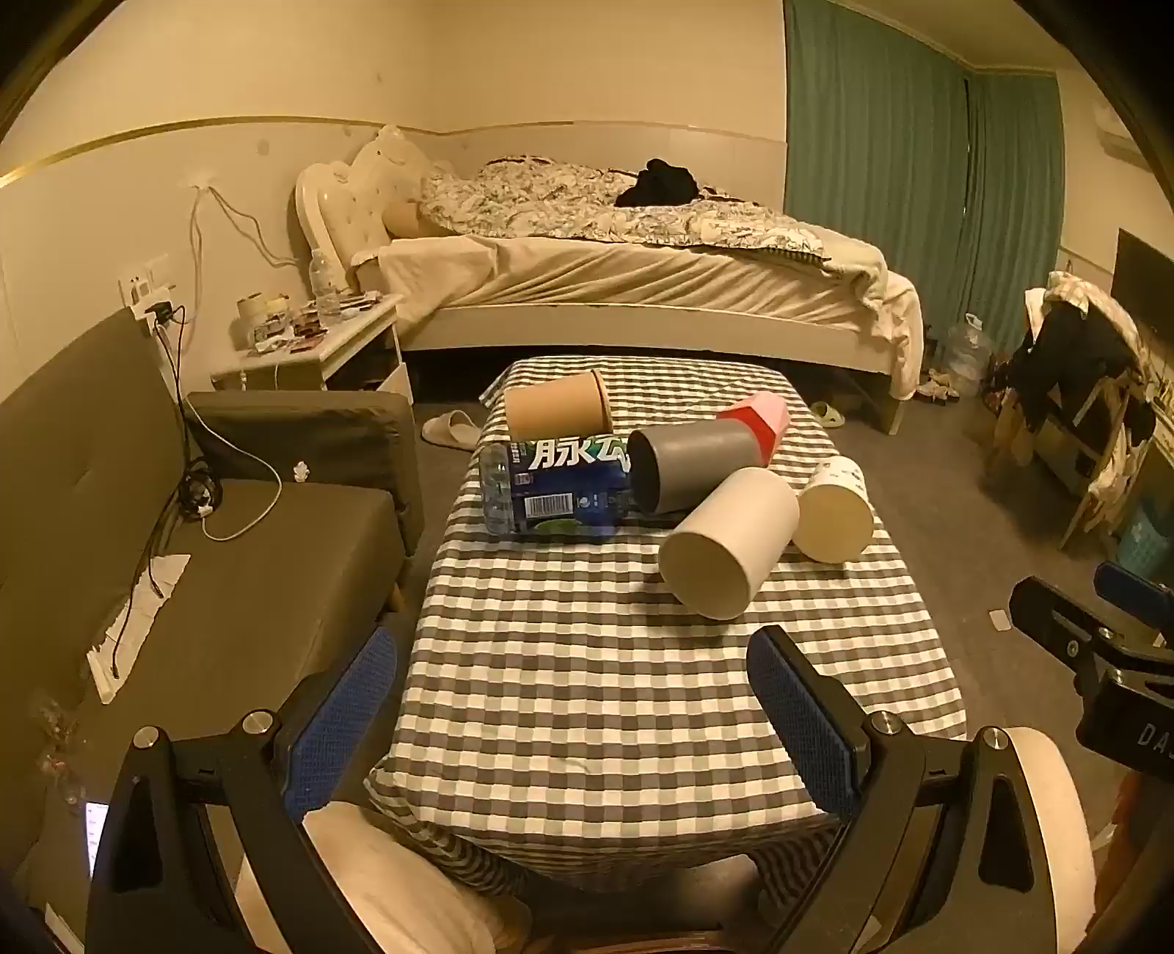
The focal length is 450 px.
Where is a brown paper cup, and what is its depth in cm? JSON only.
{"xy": [572, 405], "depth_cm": 37.8}
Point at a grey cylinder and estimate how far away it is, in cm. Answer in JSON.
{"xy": [679, 461], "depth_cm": 33.4}
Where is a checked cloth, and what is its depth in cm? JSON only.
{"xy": [585, 733], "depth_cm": 23.6}
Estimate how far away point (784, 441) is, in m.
0.461
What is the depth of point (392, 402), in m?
0.726
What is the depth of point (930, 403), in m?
1.693
